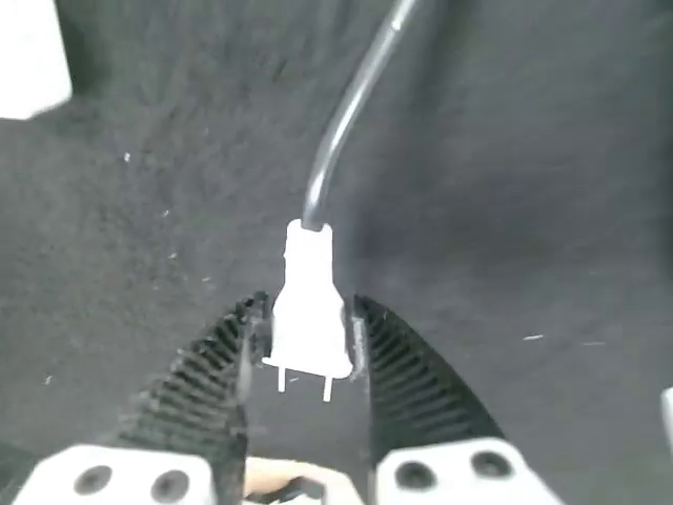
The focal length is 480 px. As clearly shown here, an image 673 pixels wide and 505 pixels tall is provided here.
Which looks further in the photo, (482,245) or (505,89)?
(482,245)

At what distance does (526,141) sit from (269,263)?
0.085 m

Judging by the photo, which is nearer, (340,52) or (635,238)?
(340,52)

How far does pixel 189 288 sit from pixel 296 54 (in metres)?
0.087

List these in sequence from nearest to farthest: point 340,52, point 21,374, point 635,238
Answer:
point 340,52
point 635,238
point 21,374

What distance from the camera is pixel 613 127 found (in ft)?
0.417

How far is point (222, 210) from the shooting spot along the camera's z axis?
149 mm

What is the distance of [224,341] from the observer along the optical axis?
0.109m

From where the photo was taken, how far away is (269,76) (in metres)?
0.126

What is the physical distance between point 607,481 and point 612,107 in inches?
6.31

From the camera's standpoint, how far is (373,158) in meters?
0.136

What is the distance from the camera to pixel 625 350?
16.6cm

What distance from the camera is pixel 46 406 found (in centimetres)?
20.0

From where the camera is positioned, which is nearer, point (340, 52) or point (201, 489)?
point (201, 489)

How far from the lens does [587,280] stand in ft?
0.500

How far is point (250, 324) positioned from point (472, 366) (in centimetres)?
9.6

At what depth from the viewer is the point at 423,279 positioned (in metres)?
0.157

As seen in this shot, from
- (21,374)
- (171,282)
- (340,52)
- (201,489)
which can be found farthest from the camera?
(21,374)

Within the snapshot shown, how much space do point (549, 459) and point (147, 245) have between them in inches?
6.98

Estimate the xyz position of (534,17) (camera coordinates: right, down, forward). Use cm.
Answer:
(4.9, -5.5, 11.5)

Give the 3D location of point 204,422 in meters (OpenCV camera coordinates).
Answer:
(-0.023, 0.032, 0.087)

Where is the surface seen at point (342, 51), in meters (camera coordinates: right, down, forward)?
(0.003, -0.049, 0.121)

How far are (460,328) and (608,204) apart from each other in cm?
6.0
